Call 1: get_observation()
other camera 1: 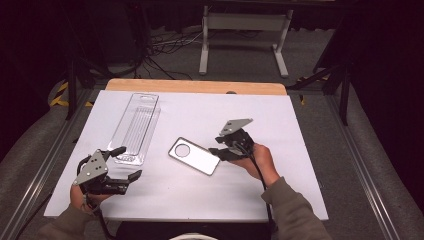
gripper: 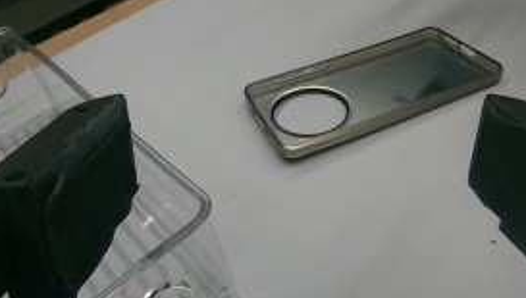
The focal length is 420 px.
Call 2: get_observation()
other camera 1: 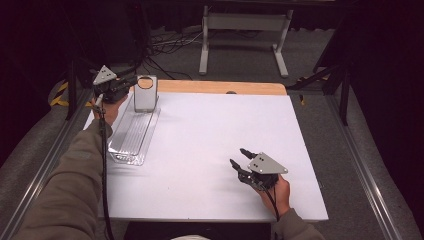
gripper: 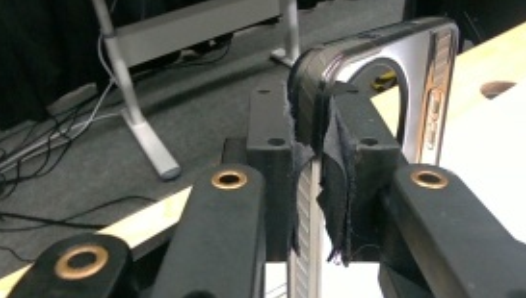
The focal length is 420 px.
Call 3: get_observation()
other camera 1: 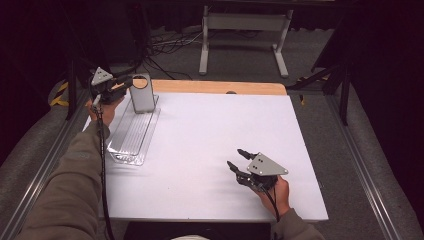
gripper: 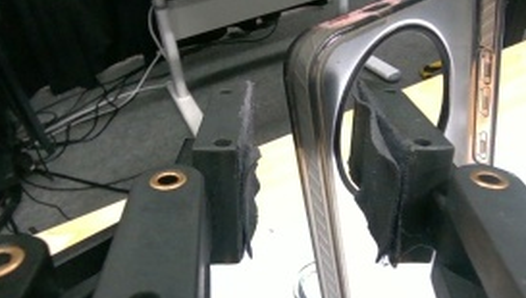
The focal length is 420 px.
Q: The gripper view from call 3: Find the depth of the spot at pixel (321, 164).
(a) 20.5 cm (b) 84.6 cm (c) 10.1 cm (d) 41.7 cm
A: c
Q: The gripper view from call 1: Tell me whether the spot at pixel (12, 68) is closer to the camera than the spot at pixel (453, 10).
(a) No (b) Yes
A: b
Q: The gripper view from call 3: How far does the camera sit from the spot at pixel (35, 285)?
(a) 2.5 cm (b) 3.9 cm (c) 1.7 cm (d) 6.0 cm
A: d
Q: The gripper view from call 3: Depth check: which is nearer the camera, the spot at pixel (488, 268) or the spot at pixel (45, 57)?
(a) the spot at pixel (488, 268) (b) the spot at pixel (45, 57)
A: a
